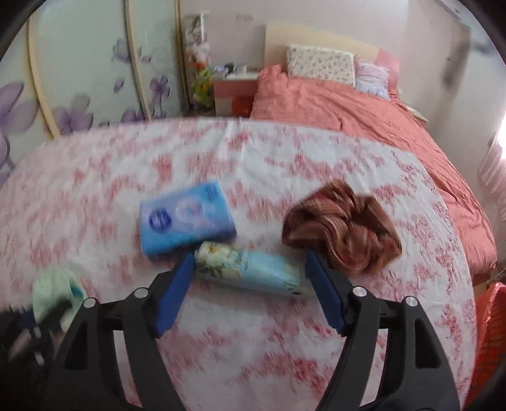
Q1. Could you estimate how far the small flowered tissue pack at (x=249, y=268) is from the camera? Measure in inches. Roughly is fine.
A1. 5 in

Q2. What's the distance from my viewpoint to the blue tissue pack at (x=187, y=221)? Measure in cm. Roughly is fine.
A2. 14 cm

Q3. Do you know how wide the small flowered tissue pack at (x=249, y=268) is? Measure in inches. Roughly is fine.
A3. 1 in

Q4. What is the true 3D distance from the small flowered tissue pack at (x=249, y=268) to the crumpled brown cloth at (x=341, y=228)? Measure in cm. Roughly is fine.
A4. 7 cm

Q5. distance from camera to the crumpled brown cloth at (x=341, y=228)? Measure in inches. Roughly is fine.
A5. 5 in

